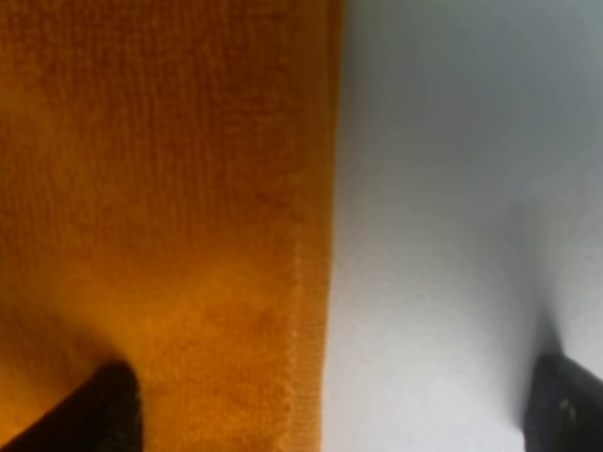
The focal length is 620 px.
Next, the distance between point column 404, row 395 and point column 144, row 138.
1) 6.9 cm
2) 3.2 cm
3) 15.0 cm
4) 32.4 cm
1
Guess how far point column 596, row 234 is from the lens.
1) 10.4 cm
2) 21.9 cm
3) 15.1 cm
1
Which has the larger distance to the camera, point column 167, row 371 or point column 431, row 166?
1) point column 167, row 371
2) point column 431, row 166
1
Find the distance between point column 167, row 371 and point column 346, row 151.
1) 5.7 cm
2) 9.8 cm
1
